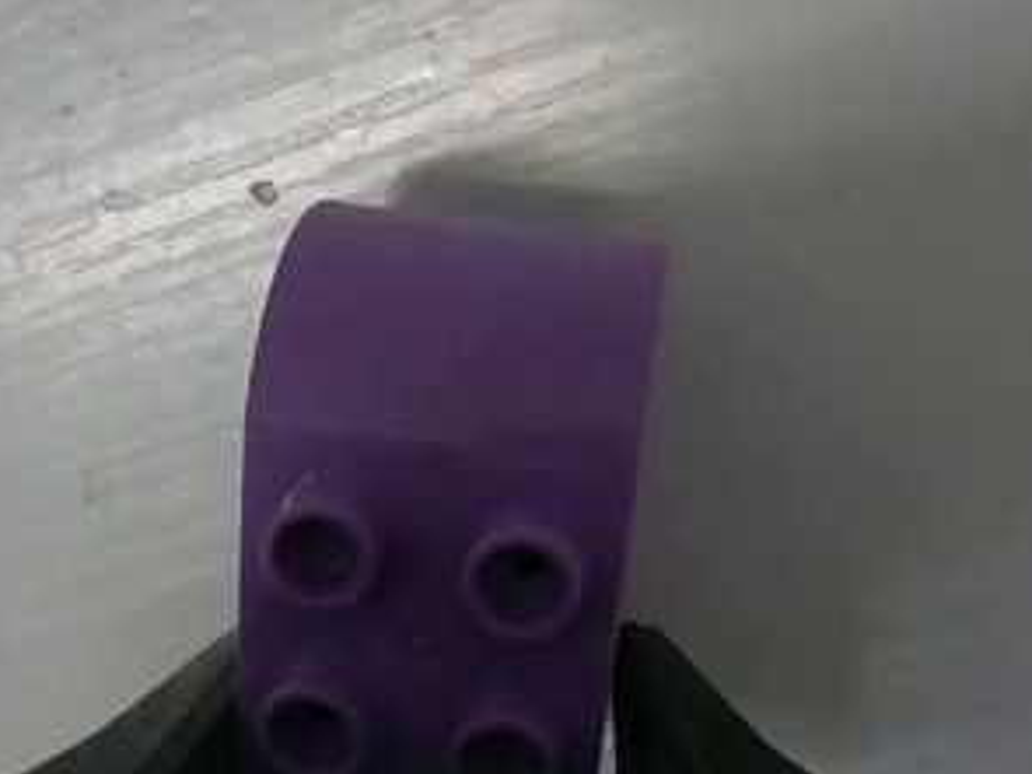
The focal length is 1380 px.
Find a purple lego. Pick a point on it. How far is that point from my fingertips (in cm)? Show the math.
Where the fingertips would meet: pixel (445, 664), depth: about 14.9 cm
Purple lego: pixel (449, 372), depth: about 10.9 cm
Forward = object depth - fingertip depth = 10.9 - 14.9 = -4.0 cm
Right of the fingertips: about 0.2 cm
Down from the fingertips: about -2.8 cm
Straight-line distance = sqrt(forward^2 + right^2 + down^2) = sqrt((-4.0)^2 + 0.2^2 + (-2.8)^2) = 4.9 cm
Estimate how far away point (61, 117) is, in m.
0.140
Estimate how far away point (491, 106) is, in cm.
13.4
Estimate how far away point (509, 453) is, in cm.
10.7
